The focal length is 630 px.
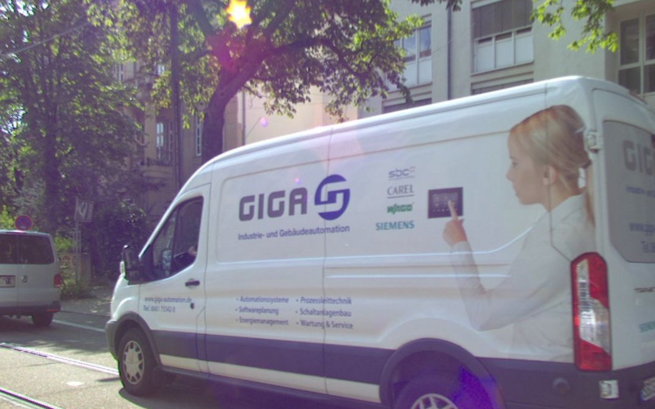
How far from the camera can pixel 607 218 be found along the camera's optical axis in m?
3.32

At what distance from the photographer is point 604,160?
11.0ft

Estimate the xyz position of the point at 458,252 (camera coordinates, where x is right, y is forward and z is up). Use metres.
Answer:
(0.82, 3.89, -0.30)

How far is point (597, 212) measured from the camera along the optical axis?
3347 mm

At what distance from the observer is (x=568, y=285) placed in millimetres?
3408

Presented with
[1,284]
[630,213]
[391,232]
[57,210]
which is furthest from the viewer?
[57,210]

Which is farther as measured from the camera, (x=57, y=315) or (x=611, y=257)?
(x=57, y=315)

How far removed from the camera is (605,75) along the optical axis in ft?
11.1

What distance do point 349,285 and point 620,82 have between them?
2.12 meters

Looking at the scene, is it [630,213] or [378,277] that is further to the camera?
[378,277]

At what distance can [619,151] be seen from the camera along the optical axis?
3316 mm

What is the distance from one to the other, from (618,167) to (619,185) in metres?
0.09

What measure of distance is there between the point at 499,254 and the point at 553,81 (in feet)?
3.33

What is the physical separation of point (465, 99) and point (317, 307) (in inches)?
70.5

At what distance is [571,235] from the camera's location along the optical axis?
3407 millimetres

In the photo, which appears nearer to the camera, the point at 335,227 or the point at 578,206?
the point at 578,206

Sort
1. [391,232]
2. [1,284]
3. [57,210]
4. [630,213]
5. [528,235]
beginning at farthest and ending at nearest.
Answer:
1. [57,210]
2. [1,284]
3. [391,232]
4. [528,235]
5. [630,213]

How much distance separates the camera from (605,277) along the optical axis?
3.28 meters

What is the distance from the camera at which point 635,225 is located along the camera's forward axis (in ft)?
10.8

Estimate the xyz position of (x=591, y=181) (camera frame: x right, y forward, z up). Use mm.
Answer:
(1424, 3361, 115)

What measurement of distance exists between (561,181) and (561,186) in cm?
2

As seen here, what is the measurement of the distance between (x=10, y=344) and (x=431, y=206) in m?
9.01

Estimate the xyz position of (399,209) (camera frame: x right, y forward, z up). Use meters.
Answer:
(0.49, 4.20, -0.04)
